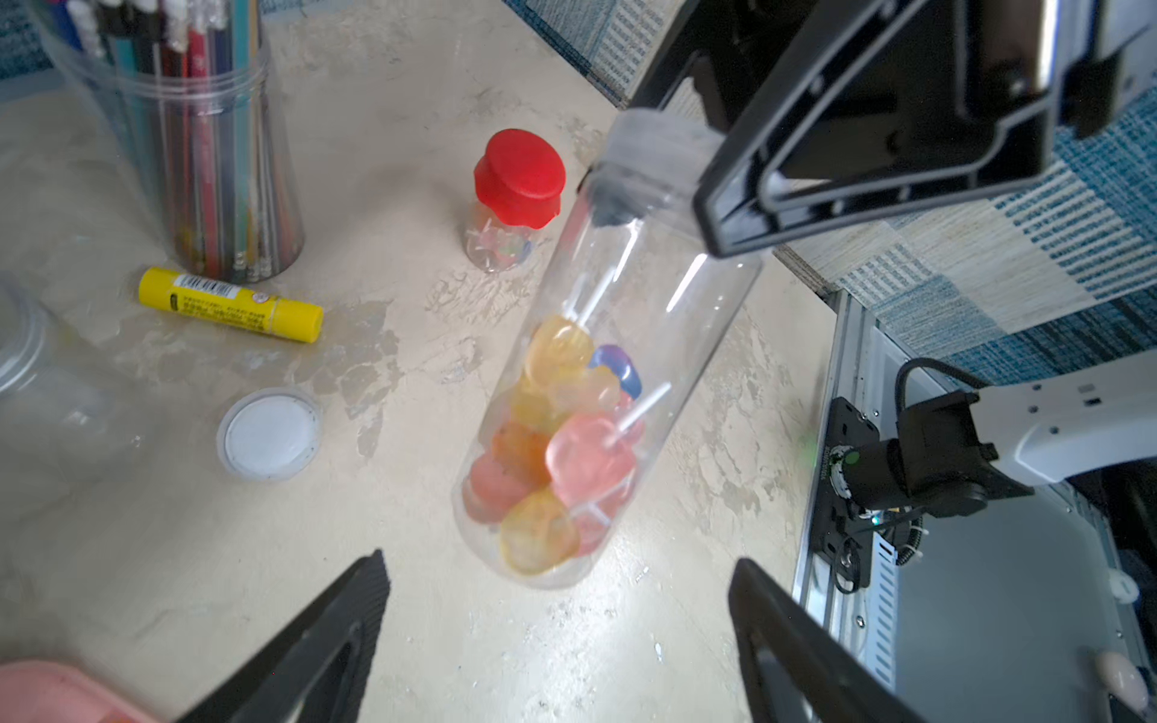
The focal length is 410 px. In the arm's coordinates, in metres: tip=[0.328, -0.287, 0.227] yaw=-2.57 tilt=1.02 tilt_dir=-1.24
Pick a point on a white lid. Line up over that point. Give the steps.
White lid: pixel (270, 434)
Spot straight below the gripper: (445, 586)
Error right in the image ≈ -0.119 m
Error up in the image ≈ 0.080 m
Image right, in the arm's axes = (cos(yaw), sin(yaw)) = (cos(-2.57), sin(-2.57)) = (-0.841, -0.541)
Image up, in the arm's axes = (-sin(yaw), cos(yaw)) = (0.541, -0.841)
Move = error right × image right + error up × image up = -0.119 × (-0.841, -0.541) + 0.080 × (0.541, -0.841) = (0.143, -0.003) m
Goal = tip + move = (0.328, -0.287) + (0.143, -0.003) = (0.471, -0.290) m
Distance to move = √(0.143² + (-0.003)²) = 0.143 m
Lined up to begin with (within 0.02 m)? 0.143 ≥ 0.02, so no
